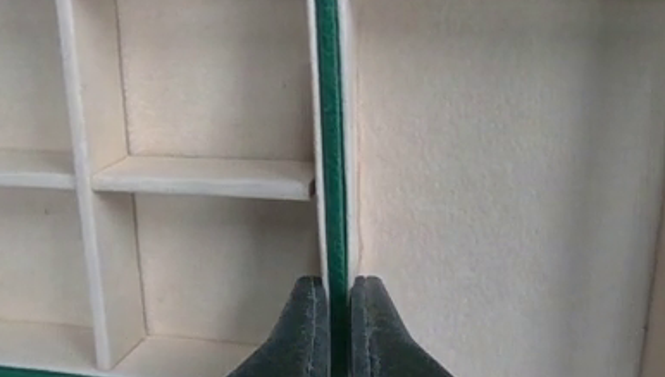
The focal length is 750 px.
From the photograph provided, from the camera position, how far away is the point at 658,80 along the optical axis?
0.438 ft

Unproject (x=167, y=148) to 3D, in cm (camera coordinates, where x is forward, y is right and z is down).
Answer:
(14.9, -3.2, -0.8)

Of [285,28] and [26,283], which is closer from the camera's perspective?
[285,28]

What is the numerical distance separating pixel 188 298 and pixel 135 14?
57mm

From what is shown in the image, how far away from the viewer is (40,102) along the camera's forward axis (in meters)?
0.149

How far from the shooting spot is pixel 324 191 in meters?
0.129

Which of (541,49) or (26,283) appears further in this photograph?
(26,283)

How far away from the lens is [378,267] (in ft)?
0.494

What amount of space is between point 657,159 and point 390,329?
0.211 ft

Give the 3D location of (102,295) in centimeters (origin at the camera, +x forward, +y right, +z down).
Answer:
(14.6, -4.5, 2.1)

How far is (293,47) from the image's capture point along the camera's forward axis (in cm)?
13.8

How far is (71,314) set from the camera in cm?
15.9

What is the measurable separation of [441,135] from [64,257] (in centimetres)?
8.1

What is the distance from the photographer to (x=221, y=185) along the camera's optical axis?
0.445 ft

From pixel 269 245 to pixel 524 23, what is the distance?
0.209 feet

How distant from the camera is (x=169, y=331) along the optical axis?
0.520 ft

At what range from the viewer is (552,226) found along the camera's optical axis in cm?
14.4

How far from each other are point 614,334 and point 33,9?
0.130m

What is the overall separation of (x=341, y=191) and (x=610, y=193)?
0.052 metres

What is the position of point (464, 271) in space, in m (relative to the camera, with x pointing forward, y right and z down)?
(0.149, 0.026, 0.017)
